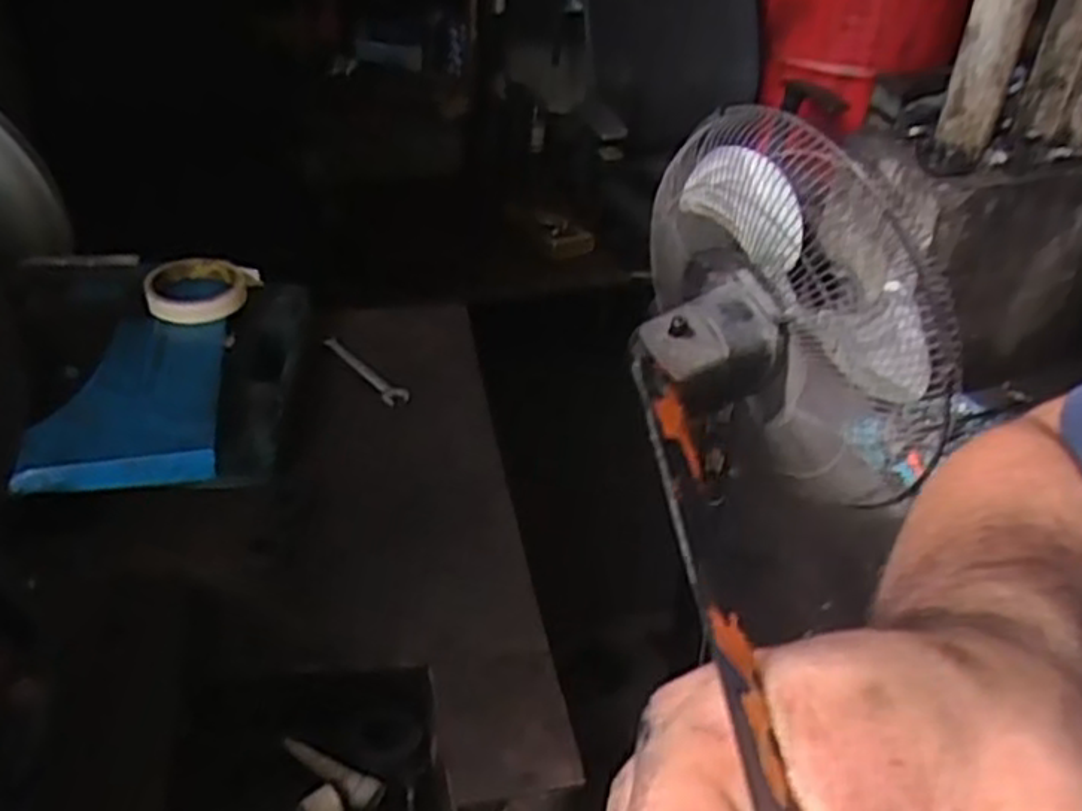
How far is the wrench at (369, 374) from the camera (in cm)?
99.2
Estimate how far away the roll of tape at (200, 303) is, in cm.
92.2
